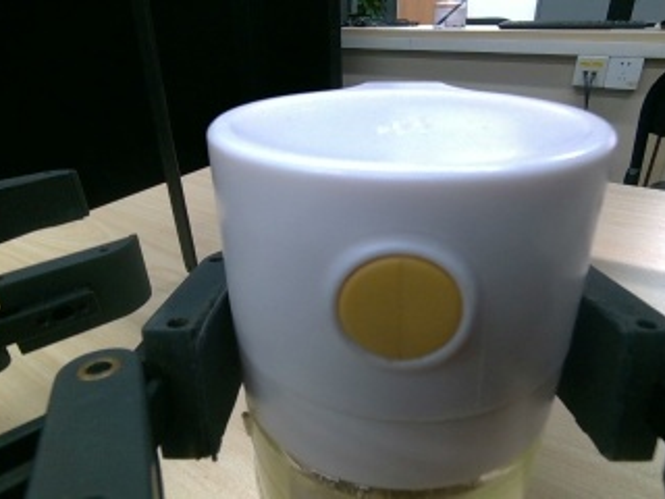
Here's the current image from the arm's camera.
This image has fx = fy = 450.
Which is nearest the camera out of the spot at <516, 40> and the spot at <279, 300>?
The closer one is the spot at <279, 300>.

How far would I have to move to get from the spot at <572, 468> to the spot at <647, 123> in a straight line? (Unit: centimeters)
It comes to 81.8 cm.

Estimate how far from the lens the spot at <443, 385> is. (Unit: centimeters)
Approximately 6.1 cm.

